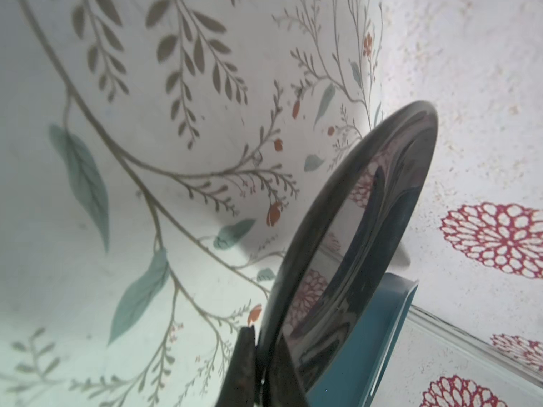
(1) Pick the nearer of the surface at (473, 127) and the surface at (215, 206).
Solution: the surface at (215, 206)
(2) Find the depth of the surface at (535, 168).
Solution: 27.4 cm
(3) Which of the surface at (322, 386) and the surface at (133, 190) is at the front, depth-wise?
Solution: the surface at (133, 190)
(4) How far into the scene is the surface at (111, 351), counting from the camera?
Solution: 9.6 cm
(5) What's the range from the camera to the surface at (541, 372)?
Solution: 59.9 cm
